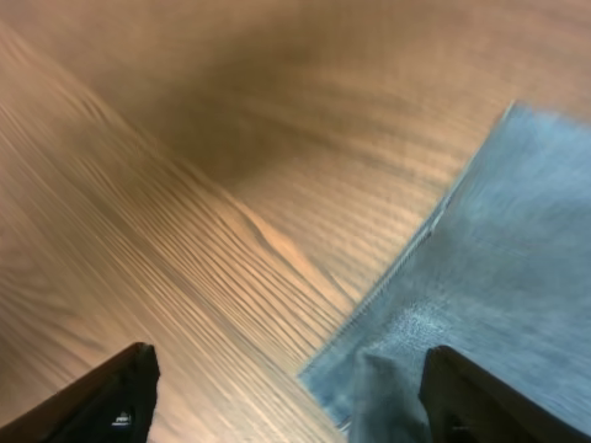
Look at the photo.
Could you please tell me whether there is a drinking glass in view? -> No, there isn't.
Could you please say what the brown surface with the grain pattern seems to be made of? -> It seems to be made of wood or a wood-look material.
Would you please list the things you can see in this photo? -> A blue-grey cloth, a brown wood-grain surface and two black gripper fingertips are in view.
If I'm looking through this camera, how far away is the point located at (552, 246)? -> 22.0 centimetres
